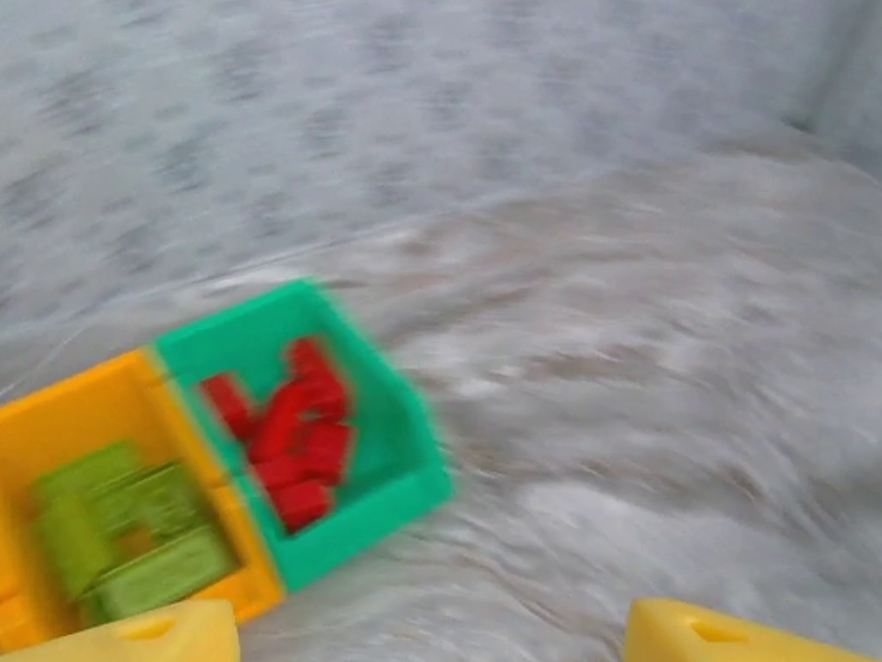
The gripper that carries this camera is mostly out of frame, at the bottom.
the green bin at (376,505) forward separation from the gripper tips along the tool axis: 26.5cm.
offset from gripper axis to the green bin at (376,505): 3.1cm to the left / 16.9cm down.
